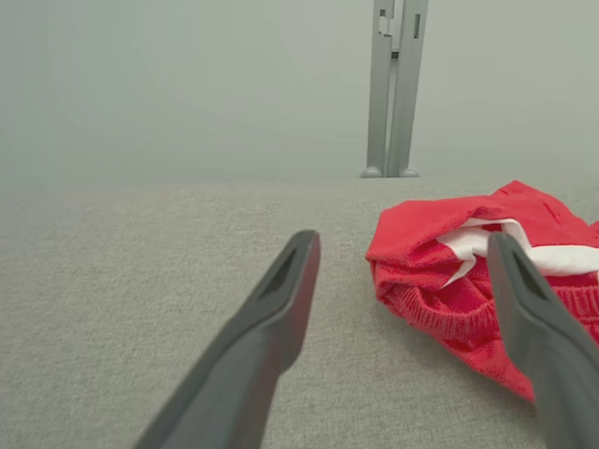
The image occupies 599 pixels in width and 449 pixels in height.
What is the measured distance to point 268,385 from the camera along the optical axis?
0.261 ft

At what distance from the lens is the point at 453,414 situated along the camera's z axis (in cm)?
20.0

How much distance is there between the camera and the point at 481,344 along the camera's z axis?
0.200m

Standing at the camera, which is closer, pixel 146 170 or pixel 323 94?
pixel 323 94

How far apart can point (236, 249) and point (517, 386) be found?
0.215 m

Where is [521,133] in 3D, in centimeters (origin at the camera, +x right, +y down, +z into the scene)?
(40.8, -17.2, 71.0)

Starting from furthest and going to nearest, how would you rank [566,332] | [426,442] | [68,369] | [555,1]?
[555,1] > [68,369] > [426,442] > [566,332]

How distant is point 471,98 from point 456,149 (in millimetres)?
95

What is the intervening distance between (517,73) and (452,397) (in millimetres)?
640

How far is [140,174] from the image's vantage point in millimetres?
759

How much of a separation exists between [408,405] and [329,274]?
0.363ft

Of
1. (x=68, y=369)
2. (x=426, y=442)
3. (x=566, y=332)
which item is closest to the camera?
(x=566, y=332)

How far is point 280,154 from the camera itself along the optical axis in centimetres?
74.2

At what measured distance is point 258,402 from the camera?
7.6 cm

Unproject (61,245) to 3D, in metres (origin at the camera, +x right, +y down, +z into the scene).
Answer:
(-0.173, 0.015, 0.348)

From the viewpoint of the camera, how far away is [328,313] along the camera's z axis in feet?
0.864

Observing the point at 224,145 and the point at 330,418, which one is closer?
the point at 330,418

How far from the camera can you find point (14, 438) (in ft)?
0.708

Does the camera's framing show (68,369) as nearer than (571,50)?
Yes

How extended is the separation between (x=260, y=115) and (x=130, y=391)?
0.544 metres

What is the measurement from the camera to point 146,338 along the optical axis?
0.851 feet

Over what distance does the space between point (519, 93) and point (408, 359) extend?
2.065ft

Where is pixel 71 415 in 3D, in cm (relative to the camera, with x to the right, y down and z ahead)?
(-10.8, 9.2, 22.3)
